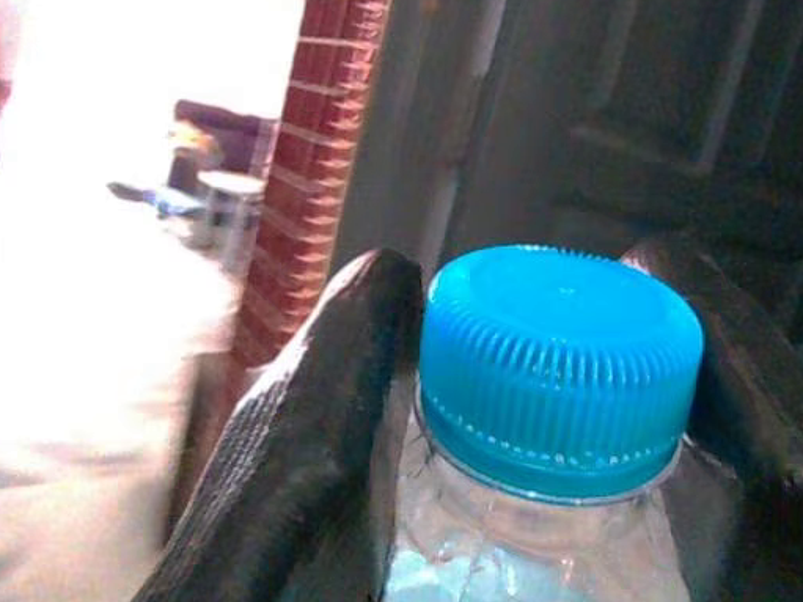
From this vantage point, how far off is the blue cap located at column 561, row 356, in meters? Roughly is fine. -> 0.06 m
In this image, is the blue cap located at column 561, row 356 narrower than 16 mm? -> No
